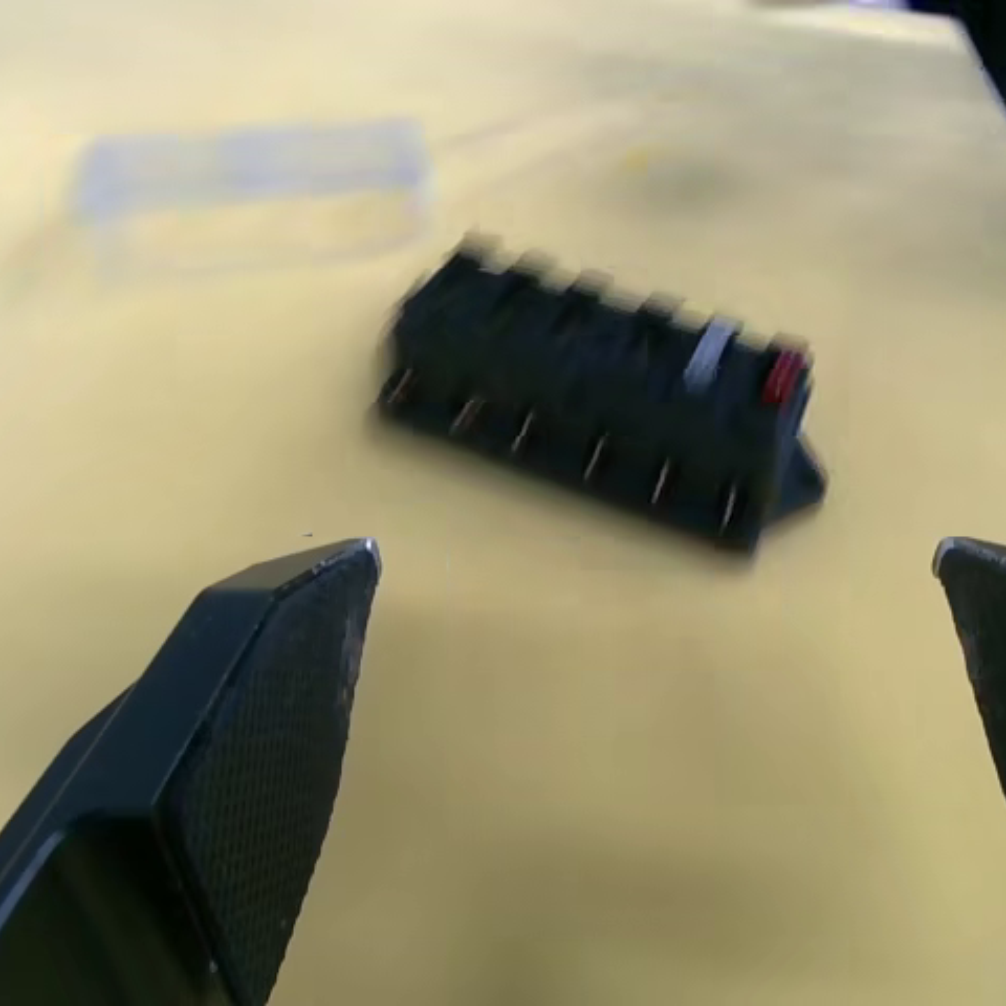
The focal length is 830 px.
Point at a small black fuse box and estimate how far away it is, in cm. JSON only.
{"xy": [577, 382], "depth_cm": 17.4}
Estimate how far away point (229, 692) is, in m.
0.063
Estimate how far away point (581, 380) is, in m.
0.174
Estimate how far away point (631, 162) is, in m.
0.299
